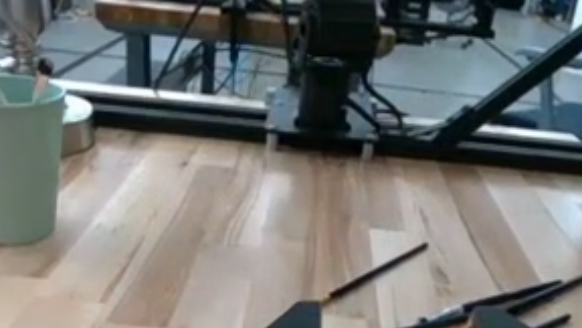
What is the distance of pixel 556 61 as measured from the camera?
723 millimetres

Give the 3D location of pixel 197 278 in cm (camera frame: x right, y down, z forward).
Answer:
(-6.6, 8.2, 46.8)

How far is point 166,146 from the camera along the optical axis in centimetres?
73.6

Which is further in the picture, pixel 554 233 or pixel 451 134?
pixel 451 134

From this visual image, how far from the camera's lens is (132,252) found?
1.633 feet

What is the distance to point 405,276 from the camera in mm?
492

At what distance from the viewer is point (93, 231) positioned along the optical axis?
527 millimetres

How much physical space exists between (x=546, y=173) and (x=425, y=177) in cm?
16.4

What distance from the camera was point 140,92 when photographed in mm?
860

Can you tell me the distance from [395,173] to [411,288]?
0.254 metres

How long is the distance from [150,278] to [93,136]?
31.4 cm

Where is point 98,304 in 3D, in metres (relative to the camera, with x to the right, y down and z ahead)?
(-0.124, 0.092, 0.427)

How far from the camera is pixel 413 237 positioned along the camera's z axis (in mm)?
557

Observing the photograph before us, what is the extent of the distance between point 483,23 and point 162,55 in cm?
104.7

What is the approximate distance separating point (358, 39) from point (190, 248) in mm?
321

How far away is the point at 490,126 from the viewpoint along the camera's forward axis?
82.7 cm

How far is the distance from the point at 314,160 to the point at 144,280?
1.016 ft

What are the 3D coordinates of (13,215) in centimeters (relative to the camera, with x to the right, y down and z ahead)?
(-19.8, 3.8, 48.5)

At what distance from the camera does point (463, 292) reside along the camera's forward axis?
47.3 centimetres
